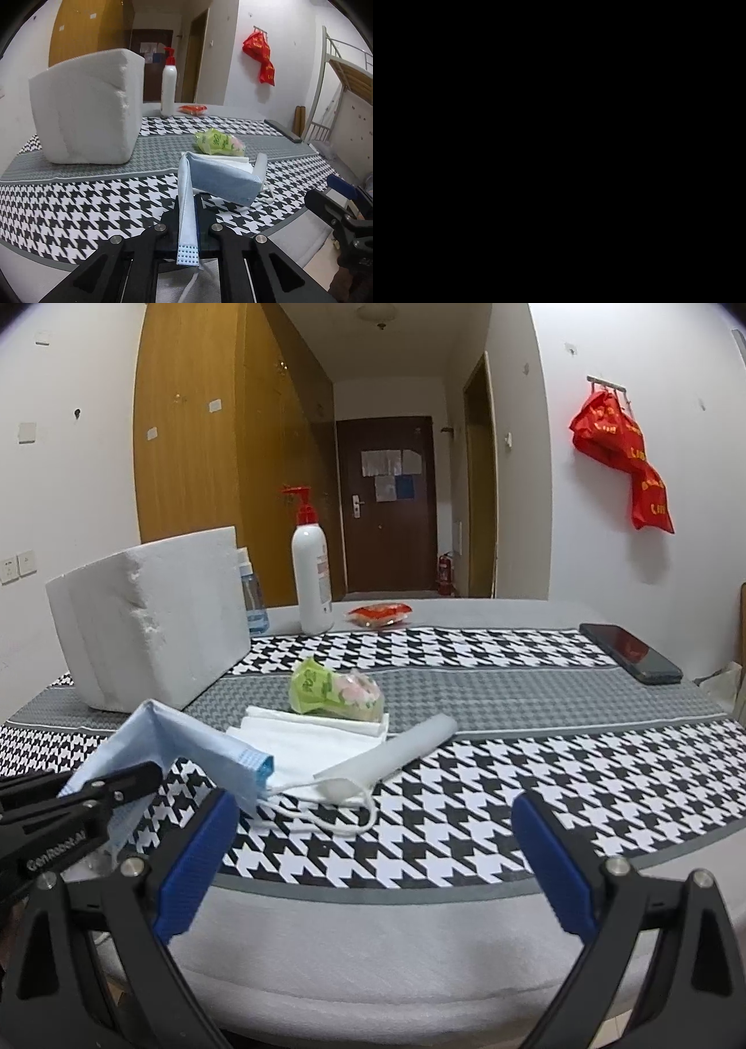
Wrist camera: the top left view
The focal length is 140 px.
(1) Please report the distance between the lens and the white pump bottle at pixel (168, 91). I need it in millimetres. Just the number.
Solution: 347
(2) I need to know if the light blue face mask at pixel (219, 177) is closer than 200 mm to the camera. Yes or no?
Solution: yes
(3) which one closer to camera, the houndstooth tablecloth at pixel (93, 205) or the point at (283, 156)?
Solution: houndstooth tablecloth at pixel (93, 205)
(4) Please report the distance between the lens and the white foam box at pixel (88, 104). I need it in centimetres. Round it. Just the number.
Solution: 14
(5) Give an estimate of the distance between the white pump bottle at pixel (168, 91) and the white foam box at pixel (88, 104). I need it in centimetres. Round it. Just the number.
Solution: 25
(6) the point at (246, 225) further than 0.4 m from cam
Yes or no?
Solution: no
